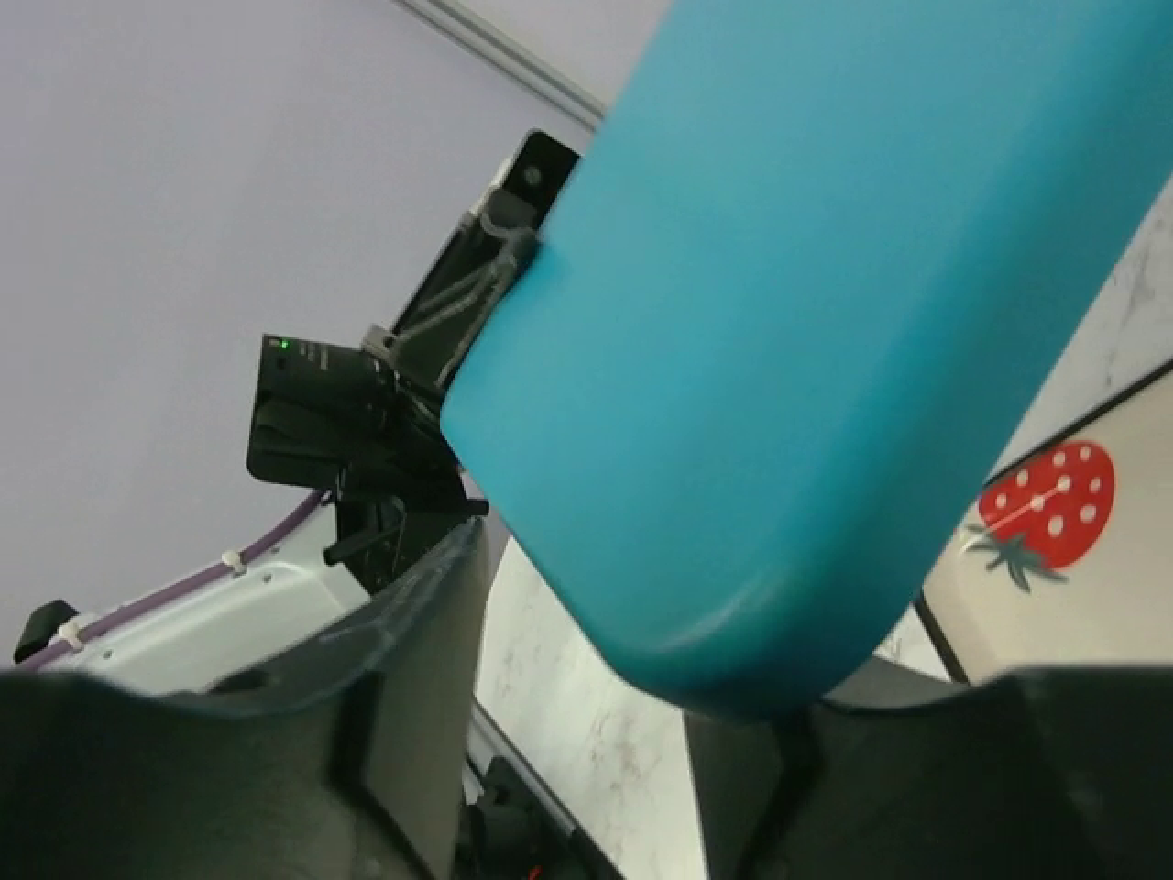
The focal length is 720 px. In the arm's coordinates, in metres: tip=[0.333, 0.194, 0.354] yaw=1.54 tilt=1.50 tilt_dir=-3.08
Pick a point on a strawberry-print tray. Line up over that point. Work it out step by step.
Strawberry-print tray: at (1052, 572)
Going straight down, the gripper lands at: (1162, 738)
Error right in the picture ≈ -0.017 m
Error up in the picture ≈ 0.086 m
Picture right, in the arm's axes = (cos(yaw), sin(yaw)) = (cos(1.54), sin(1.54)) = (0.031, 1.000)
Picture up, in the arm's axes = (-sin(yaw), cos(yaw)) = (-1.000, 0.031)
Move = error right × picture right + error up × picture up = -0.017 × (0.031, 1.000) + 0.086 × (-1.000, 0.031) = (-0.087, -0.014) m
New position = tip + move = (0.333, 0.194) + (-0.087, -0.014) = (0.246, 0.180) m
Distance to move = √((-0.087)² + (-0.014)²) = 0.088 m
Lined up before moving (within 0.02 m)? 0.088 ≥ 0.02, so no
